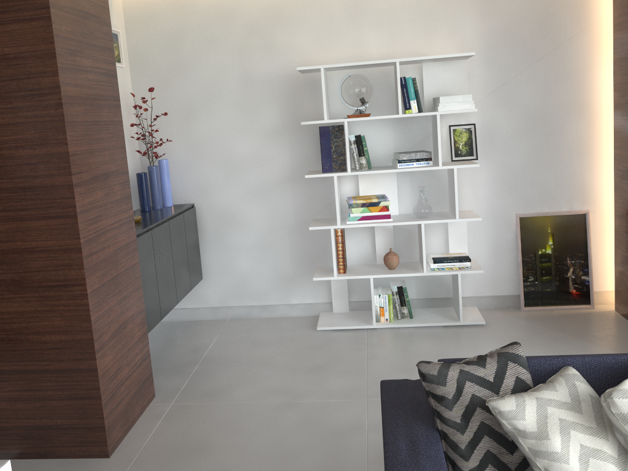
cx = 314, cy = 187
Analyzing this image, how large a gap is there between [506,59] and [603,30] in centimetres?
65

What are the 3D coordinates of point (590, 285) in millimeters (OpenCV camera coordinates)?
(1952, 693, 3818)

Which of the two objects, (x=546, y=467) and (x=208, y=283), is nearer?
(x=546, y=467)

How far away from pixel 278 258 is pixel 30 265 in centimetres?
195

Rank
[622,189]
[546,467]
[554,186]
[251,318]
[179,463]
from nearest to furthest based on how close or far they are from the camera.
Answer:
[546,467], [179,463], [622,189], [554,186], [251,318]

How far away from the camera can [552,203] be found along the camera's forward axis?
12.6ft

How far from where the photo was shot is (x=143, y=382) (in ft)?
9.49

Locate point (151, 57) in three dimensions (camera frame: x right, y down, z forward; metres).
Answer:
(-1.19, -0.95, 3.96)

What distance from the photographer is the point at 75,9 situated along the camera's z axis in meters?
2.45

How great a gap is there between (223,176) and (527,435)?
2.91 metres

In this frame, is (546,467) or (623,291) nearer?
(546,467)

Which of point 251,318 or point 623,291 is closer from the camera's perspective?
point 623,291

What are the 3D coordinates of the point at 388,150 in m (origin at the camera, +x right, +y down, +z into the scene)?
(0.54, -0.26, 3.89)

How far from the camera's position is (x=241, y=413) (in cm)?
280

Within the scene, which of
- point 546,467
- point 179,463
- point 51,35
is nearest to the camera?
point 546,467

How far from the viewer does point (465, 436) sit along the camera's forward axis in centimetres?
161

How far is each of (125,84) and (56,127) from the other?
1690 millimetres

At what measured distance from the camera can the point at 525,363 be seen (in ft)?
5.86

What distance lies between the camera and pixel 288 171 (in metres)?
3.98

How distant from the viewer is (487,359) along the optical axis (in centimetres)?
175

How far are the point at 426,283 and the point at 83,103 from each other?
8.71 ft

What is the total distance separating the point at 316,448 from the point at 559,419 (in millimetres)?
1236

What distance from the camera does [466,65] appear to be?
373cm
